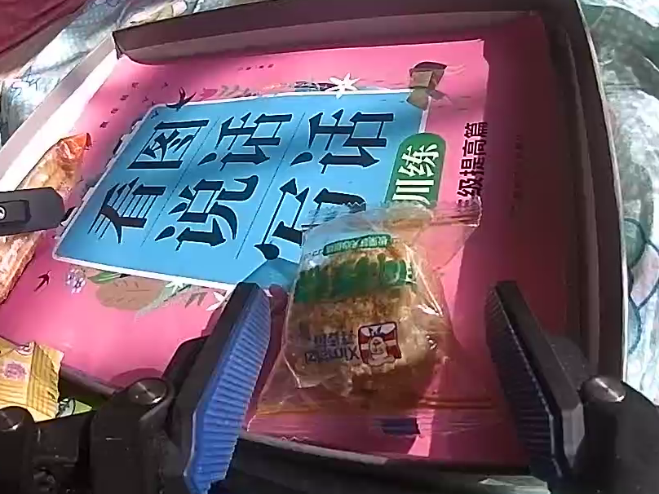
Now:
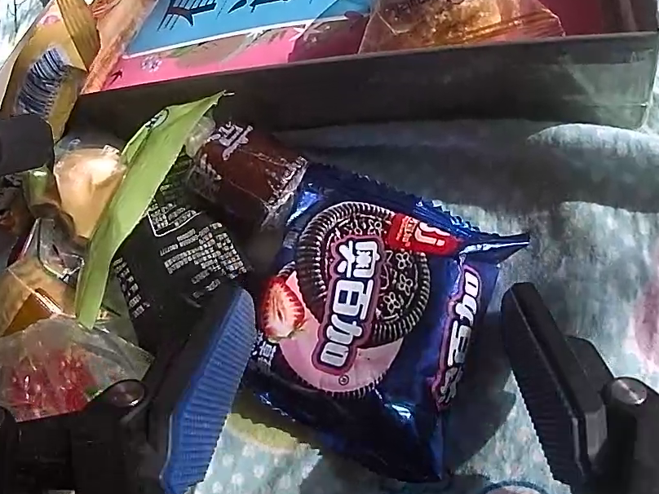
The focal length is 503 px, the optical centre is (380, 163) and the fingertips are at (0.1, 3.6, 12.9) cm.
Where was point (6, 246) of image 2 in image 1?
out of view
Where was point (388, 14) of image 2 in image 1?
[295, 360]
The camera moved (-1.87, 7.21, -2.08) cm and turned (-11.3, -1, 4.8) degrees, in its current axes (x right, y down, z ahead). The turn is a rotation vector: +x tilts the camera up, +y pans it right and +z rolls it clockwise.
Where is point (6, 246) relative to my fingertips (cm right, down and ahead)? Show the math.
In image 1: out of view, so can't triangulate
Estimated depth ≈ 18.0 cm
Right of the camera ≈ -17.1 cm
Down from the camera ≈ 3.8 cm
Offset = (right, down, depth) - fingertips = (-17.1, 3.8, 18.0) - (0.1, 3.6, 12.9) = (-17.2, 0.2, 5.1) cm
Between the fingers? no
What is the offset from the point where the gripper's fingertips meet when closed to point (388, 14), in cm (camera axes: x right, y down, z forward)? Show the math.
In image 1: (295, 360)
Lens distortion: significant, but it mostly cancels in the depth
Without the rotation = (295, 360) rotated by (11.3, 1, -4.8) degrees = (320, 258)
Disparity in y = 258 - 14 = 244 px
Pixels from centre = 258 - 163 = 95 px
Depth = (focal length × move down - pixels from centre × move ahead) / disparity = (503 × 7.21 - 95 × (-2.08)) / 244 = (3626.63 - (-197.6)) / 244 = 3824.23 / 244 = 15.7 cm
Right of the camera ≈ 0.3 cm
Down from the camera ≈ -4.8 cm
Offset = (right, down, depth) - fingertips = (0.3, -4.8, 15.7) - (0.1, 3.6, 12.9) = (0.2, -8.4, 2.8) cm
Between the fingers? no
